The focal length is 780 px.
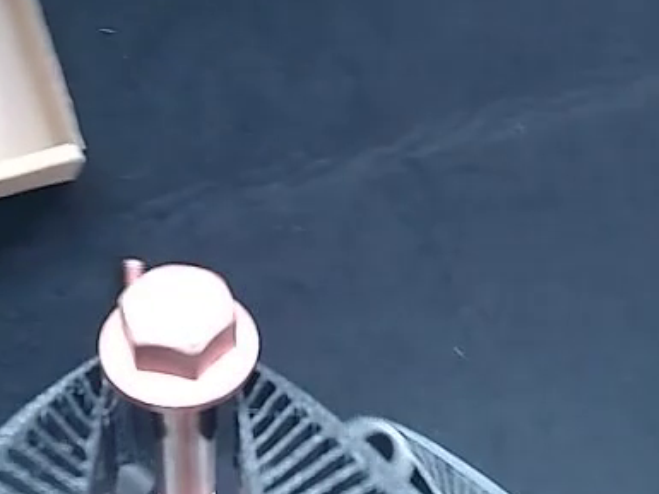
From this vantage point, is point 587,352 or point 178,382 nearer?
point 178,382

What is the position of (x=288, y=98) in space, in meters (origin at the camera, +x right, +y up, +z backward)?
(-0.019, 0.068, -0.356)

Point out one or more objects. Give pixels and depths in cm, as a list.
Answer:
- copper bolt (177, 335): 10.5 cm

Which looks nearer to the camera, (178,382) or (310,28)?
(178,382)

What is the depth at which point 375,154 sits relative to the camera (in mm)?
372

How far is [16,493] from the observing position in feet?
0.300

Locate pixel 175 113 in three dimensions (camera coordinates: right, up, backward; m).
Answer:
(-0.066, 0.058, -0.331)

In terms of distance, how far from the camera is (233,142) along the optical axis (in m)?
0.341

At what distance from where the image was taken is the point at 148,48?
1.079 feet

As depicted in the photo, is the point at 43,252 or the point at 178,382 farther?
the point at 43,252

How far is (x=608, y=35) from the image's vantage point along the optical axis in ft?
1.437

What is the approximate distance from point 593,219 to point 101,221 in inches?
9.82

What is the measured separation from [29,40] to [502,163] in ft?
0.760

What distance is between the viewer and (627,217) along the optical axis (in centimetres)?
42.4

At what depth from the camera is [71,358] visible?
0.300 m

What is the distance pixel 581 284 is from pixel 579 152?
0.225ft

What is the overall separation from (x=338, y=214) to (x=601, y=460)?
18.1 cm

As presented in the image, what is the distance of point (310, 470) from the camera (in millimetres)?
98
